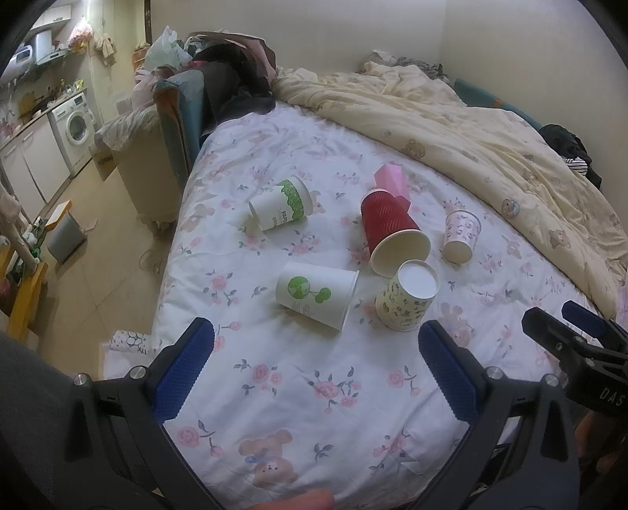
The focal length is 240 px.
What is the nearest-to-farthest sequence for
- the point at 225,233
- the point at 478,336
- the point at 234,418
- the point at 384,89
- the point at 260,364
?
1. the point at 234,418
2. the point at 260,364
3. the point at 478,336
4. the point at 225,233
5. the point at 384,89

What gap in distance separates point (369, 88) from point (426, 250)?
1.123m

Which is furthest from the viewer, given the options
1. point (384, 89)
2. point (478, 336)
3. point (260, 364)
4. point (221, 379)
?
point (384, 89)

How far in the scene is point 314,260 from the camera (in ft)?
1.128

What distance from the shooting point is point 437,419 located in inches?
7.48

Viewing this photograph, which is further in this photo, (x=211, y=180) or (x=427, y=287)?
(x=211, y=180)

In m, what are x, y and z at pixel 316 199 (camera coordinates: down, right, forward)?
(-0.096, 0.001, 0.438)

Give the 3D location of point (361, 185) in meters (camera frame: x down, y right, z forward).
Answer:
(-0.139, 0.095, 0.486)

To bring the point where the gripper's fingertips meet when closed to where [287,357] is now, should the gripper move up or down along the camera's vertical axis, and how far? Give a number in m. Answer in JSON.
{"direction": "down", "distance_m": 0.080}

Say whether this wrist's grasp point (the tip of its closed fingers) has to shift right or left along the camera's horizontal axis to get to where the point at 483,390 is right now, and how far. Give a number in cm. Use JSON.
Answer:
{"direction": "right", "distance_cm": 5.4}

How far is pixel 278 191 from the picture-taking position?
0.347 meters

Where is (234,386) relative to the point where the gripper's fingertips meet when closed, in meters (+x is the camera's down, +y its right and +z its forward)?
(0.100, -0.081, 0.074)

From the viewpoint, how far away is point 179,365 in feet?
0.238

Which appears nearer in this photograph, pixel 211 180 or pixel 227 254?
pixel 227 254

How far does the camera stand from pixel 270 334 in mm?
261

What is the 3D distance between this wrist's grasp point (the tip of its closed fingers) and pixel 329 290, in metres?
0.114

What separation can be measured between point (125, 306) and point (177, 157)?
67.2cm

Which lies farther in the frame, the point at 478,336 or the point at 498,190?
the point at 498,190

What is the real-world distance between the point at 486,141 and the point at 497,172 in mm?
240

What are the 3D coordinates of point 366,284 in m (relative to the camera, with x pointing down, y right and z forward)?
(0.045, 0.070, 0.326)

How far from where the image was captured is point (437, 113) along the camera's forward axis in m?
0.760

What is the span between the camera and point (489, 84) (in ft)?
3.061

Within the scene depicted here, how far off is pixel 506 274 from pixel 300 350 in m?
0.381

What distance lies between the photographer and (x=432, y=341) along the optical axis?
0.091m

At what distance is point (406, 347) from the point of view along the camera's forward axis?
0.264 meters

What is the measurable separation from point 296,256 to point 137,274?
89.9 centimetres

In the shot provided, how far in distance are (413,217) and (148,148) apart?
81.5 cm
